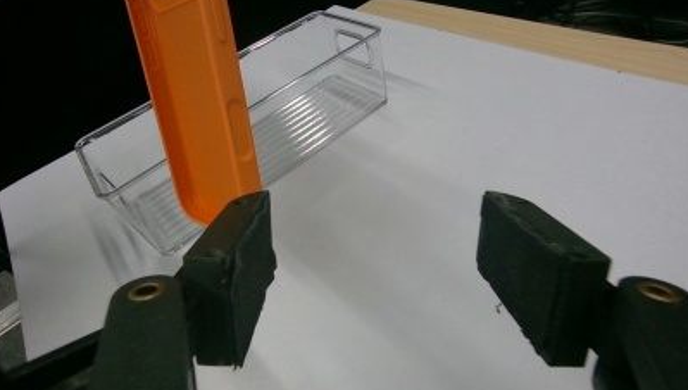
### ok so point (226, 308) and point (447, 125), which one is further away from the camera in this shot
point (447, 125)

### How far is point (466, 178) from me, looking through this camera?
approximately 28.4 cm

### Which sits closer to the camera, point (416, 104) or point (225, 332), in this frame?
point (225, 332)

### Depth of point (238, 333) from the viewer?
approximately 7.5 cm

### Find the distance between point (238, 333) and point (225, 332).
approximately 0.3 cm

